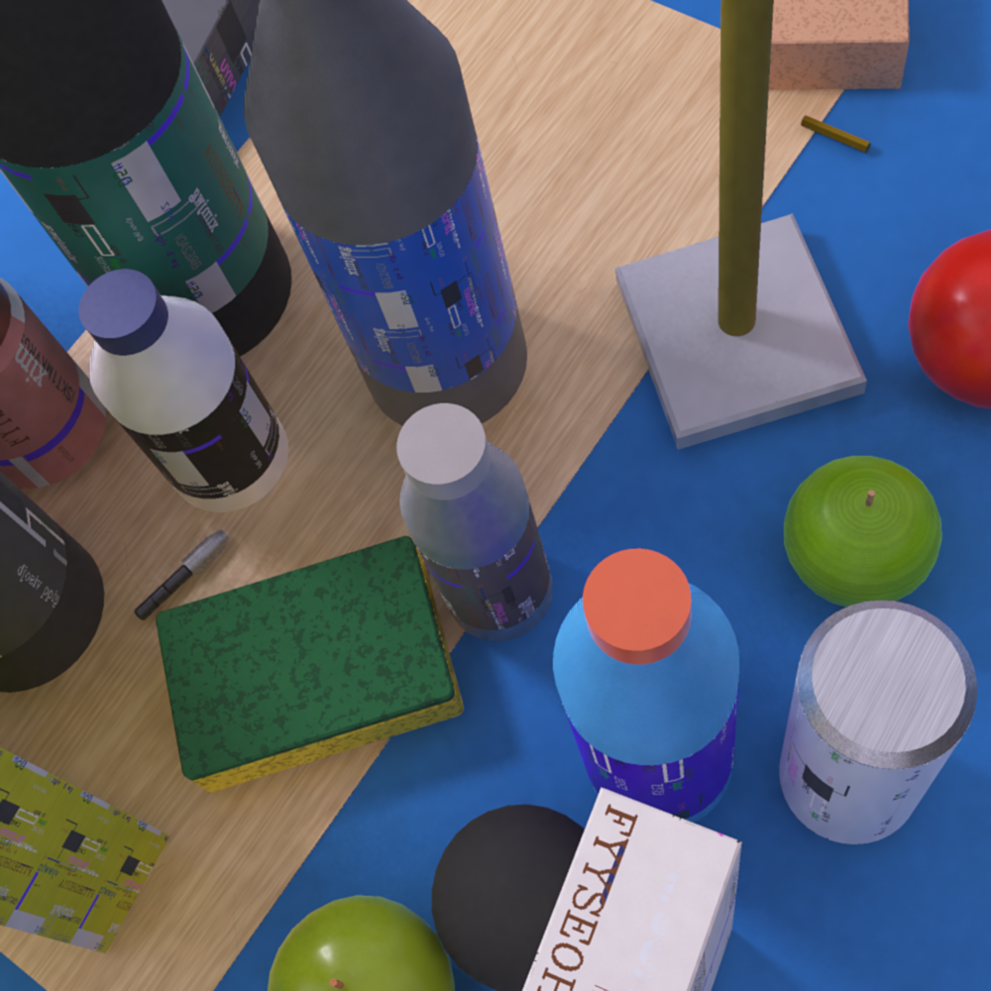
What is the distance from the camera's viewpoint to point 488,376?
594mm

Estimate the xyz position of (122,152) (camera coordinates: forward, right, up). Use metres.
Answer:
(0.520, -0.140, 0.129)

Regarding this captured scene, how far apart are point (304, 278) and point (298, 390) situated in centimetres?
6.2

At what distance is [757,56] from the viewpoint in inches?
17.62

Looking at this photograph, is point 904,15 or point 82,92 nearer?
point 82,92

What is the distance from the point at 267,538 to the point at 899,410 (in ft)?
0.93

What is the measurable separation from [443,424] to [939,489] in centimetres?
23.7

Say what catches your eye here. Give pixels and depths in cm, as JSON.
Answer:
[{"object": "sponge", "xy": [306, 665], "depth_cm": 55.7}, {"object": "bottle", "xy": [181, 392], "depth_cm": 53.8}]

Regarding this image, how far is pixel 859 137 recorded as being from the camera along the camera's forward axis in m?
0.66

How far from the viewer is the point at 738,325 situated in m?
0.60

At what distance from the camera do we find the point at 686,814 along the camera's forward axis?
51.9 cm

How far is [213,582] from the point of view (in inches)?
24.04

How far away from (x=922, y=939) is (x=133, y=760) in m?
0.32

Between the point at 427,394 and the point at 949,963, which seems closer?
the point at 949,963

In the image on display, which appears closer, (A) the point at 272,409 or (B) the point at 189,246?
(B) the point at 189,246

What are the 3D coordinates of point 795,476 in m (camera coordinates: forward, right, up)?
(0.593, 0.128, 0.008)

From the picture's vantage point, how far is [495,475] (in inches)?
18.83

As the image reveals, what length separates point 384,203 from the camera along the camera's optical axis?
469 millimetres
